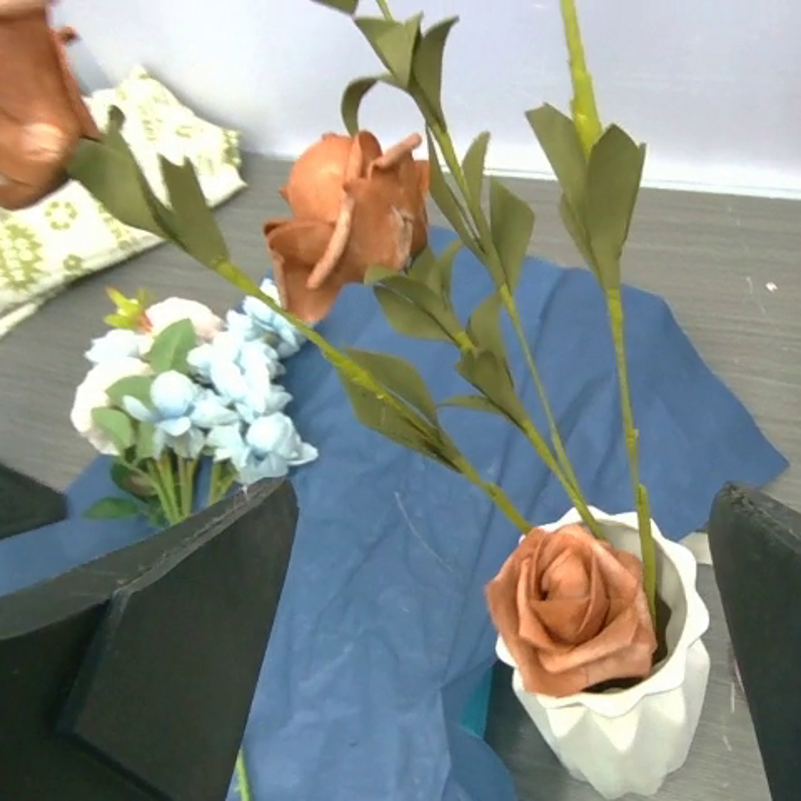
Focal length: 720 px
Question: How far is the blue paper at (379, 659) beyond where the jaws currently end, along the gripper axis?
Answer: 9.7 cm

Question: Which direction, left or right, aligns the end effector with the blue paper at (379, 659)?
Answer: left

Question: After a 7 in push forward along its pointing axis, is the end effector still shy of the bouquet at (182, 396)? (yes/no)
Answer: yes

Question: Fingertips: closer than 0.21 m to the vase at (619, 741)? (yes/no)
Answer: yes

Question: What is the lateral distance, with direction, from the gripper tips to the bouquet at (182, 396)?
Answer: 23.6 cm to the left

